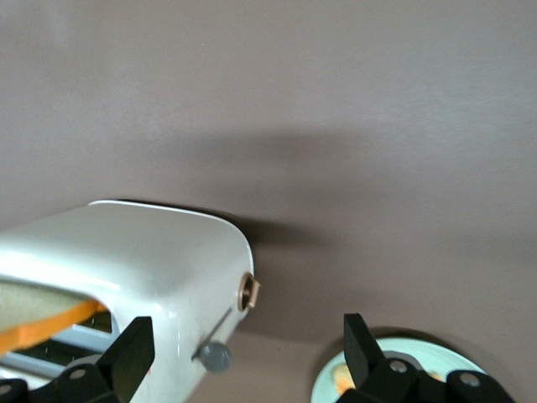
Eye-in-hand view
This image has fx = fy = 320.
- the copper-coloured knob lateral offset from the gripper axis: 14mm left
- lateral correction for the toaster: left
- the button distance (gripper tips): 103mm
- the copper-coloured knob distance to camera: 335mm
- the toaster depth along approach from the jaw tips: 85mm
